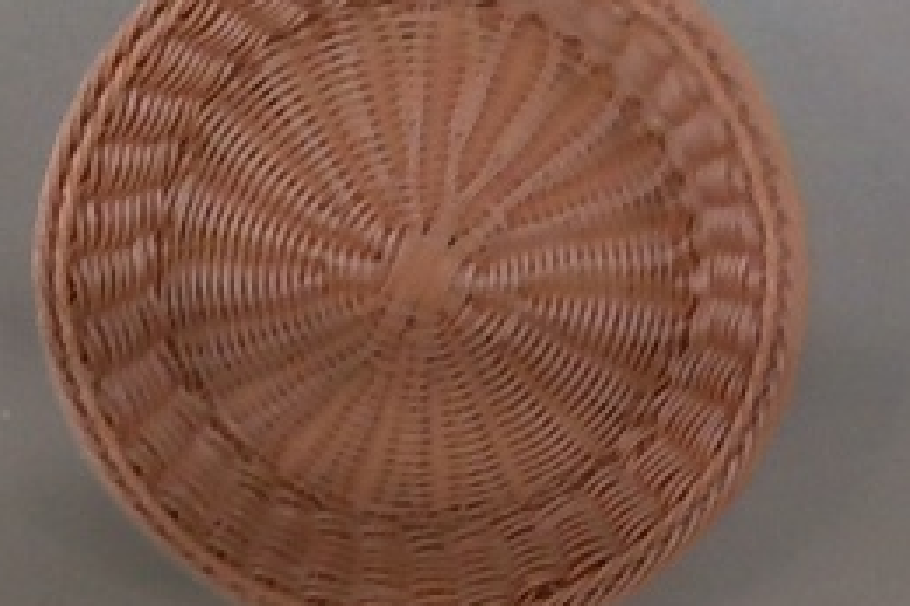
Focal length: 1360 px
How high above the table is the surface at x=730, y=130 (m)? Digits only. 0.057
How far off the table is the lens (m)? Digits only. 0.565
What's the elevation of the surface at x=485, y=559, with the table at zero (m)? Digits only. 0.029
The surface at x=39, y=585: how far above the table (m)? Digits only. 0.000
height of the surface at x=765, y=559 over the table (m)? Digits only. 0.000
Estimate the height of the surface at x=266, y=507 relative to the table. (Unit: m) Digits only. 0.025
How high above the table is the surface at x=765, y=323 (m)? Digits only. 0.057
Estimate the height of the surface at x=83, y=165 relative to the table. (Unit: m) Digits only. 0.053
